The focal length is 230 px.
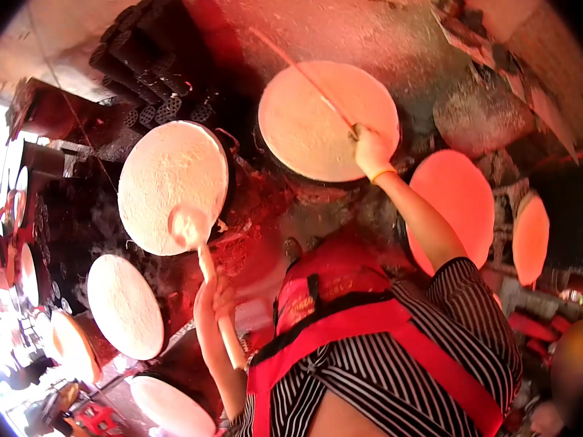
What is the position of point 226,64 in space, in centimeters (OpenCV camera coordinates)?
(-34.4, -83.1, 95.8)

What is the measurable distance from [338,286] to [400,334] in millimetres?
243

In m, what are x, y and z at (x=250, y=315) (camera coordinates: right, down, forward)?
(-0.275, 0.645, 1.377)

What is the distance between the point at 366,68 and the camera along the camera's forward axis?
93.9cm

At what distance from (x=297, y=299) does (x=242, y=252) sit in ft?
3.052

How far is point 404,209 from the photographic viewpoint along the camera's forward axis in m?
0.378

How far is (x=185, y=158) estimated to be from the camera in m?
0.533

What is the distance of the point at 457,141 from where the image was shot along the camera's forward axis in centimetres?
78.0

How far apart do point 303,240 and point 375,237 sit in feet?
2.150

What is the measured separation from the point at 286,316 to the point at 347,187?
0.350 m

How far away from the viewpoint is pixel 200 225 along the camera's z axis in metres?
0.415

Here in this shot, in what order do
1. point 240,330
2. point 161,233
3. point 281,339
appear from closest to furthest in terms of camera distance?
point 281,339 → point 161,233 → point 240,330

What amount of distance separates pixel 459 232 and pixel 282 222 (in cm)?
102.0

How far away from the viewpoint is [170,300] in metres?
0.628

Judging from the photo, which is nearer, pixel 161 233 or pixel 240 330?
pixel 161 233

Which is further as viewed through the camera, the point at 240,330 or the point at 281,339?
the point at 240,330

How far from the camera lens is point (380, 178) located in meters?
0.413

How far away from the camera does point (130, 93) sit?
2.380 ft

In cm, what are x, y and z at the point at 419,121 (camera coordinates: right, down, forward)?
(88.8, -67.9, 126.9)

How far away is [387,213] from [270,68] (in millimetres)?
1051

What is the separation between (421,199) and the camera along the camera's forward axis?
1.194 feet

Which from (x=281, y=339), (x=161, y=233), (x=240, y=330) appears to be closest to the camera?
(x=281, y=339)
